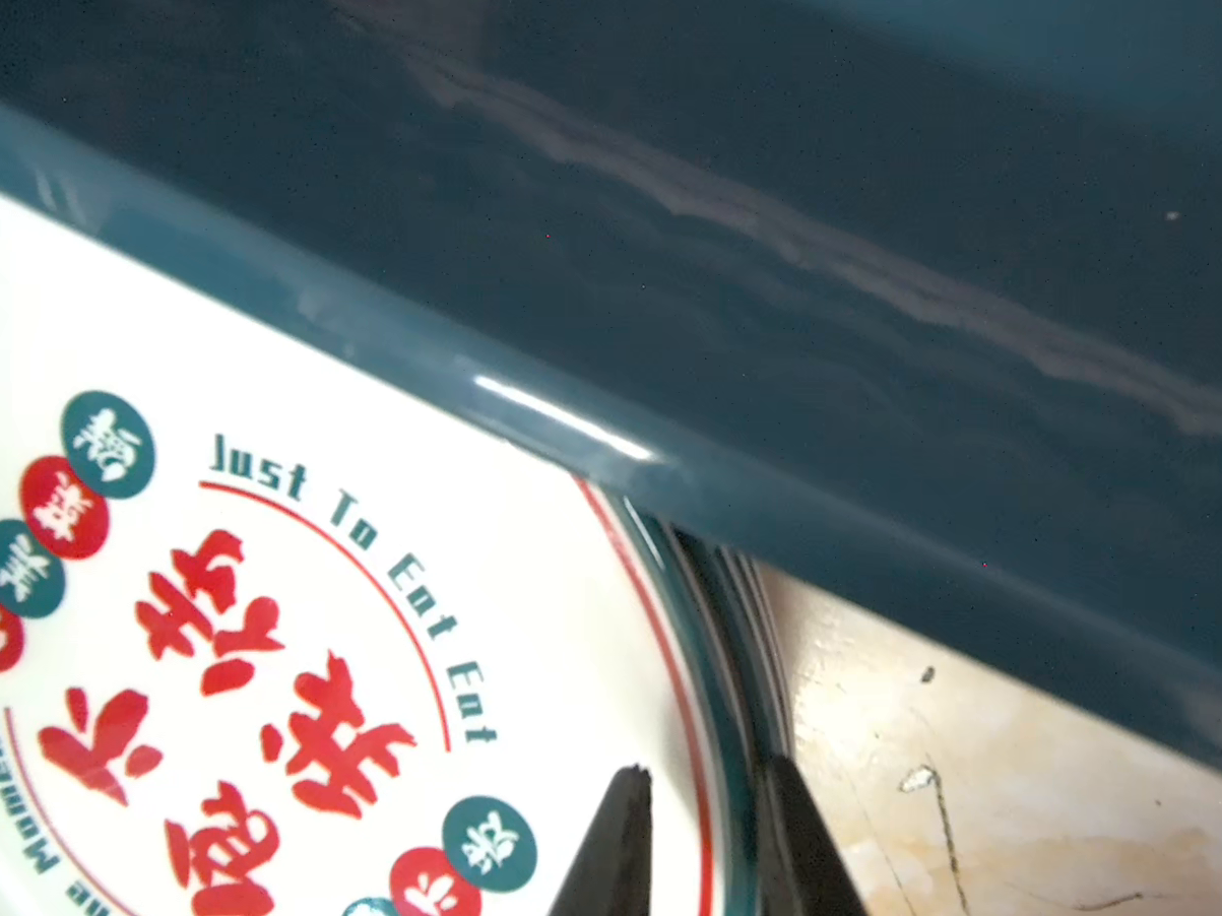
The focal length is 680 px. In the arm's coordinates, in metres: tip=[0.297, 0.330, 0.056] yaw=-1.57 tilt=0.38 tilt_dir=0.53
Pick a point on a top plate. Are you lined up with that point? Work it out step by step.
Top plate: at (215, 664)
Where the gripper would land: (698, 783)
Gap right in the image ≈ -0.090 m
Gap up in the image ≈ 0.004 m
Image right, in the arm's axes = (cos(yaw), sin(yaw)) = (cos(-1.57), sin(-1.57)) = (0.001, -1.000)
Image up, in the arm's axes = (-sin(yaw), cos(yaw)) = (1.000, 0.001)
Move = gap right · image right + gap up · image up = -0.090 · (0.001, -1.000) + 0.004 · (1.000, 0.001) = (0.004, 0.090) m
Goal = tip + move = (0.297, 0.330) + (0.004, 0.090) = (0.301, 0.420) m
Length of the move = √(0.004² + 0.090²) = 0.090 m
Lined up (within 0.02 m)? 0.090 ≥ 0.02, so no
